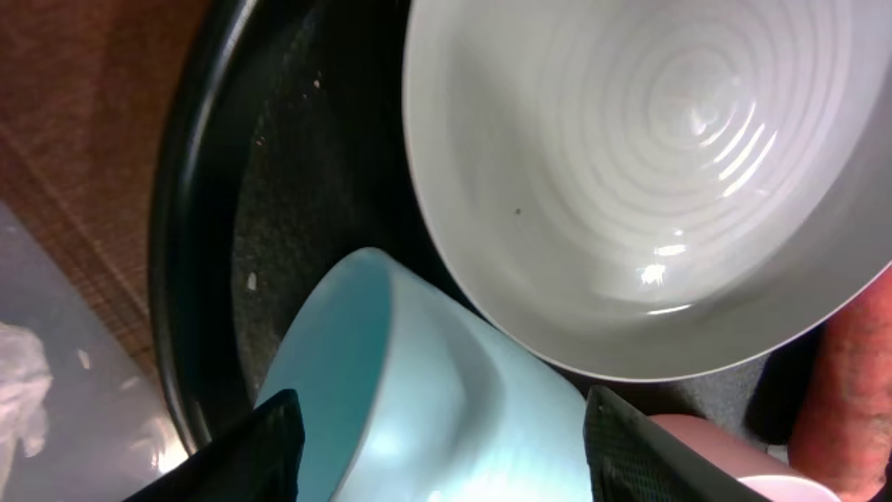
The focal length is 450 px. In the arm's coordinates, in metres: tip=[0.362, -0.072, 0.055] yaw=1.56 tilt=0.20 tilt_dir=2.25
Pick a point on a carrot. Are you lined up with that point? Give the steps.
Carrot: pixel (841, 439)
Where the gripper would land: (416, 293)
Gap right in the image ≈ 0.172 m
Gap up in the image ≈ -0.067 m
Image right, in the arm's axes = (cos(yaw), sin(yaw)) = (cos(1.56), sin(1.56)) = (0.011, 1.000)
Image up, in the arm's axes = (-sin(yaw), cos(yaw)) = (-1.000, 0.011)
Move = gap right × image right + gap up × image up = 0.172 × (0.011, 1.000) + (-0.067) × (-1.000, 0.011) = (0.069, 0.171) m
New position = tip + move = (0.362, -0.072) + (0.069, 0.171) = (0.431, 0.099) m
Distance to move = √(0.069² + 0.171²) = 0.184 m
Lined up (within 0.02 m)? 0.184 ≥ 0.02, so no
